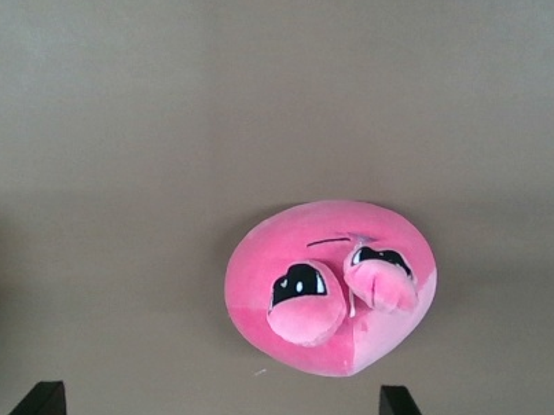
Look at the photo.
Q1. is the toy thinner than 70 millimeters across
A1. no

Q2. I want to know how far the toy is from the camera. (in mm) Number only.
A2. 372

